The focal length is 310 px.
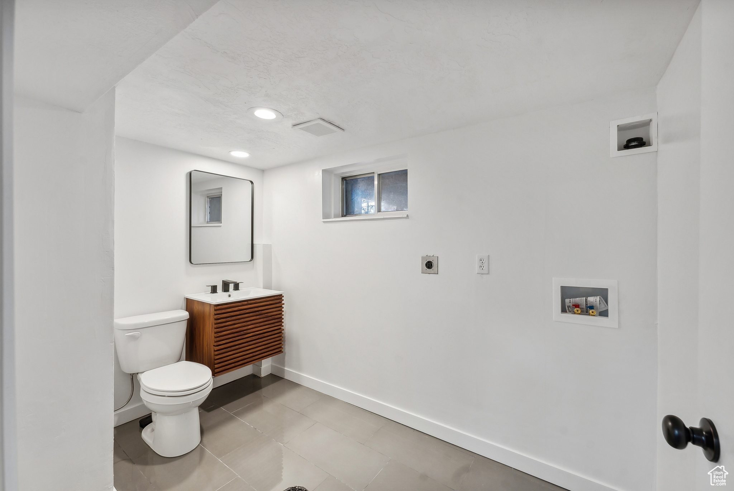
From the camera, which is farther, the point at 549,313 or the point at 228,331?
the point at 228,331

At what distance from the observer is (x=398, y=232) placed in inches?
95.0

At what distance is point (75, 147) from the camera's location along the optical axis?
114 cm

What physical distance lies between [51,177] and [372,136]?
1.78 meters

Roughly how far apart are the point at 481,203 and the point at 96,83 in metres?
1.92

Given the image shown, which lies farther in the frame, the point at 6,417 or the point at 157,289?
the point at 157,289

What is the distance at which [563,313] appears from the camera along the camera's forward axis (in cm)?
177

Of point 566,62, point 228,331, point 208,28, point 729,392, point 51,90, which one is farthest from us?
point 228,331

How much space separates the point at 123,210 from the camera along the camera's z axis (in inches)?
93.3

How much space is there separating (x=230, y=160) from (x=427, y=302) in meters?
2.25

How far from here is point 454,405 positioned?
2.16 m

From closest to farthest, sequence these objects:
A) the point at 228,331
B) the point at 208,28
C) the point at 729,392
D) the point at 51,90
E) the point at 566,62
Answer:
the point at 729,392 → the point at 51,90 → the point at 208,28 → the point at 566,62 → the point at 228,331

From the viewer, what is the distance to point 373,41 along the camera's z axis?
1.23 meters

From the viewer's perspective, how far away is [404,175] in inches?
100

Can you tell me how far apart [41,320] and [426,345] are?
2.01 metres

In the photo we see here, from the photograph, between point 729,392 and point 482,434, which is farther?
point 482,434

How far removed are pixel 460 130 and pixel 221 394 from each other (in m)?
2.96

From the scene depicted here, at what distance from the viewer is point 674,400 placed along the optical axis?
1.26 meters

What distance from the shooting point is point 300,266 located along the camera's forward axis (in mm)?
3055

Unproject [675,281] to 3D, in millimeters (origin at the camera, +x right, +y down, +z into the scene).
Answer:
(1226, 143, 1245)

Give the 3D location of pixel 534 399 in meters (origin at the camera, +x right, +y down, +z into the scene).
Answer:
(1.00, 0.91, 1.86)

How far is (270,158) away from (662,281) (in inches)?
112

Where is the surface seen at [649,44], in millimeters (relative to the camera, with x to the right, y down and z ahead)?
(1116, -794, 1238)
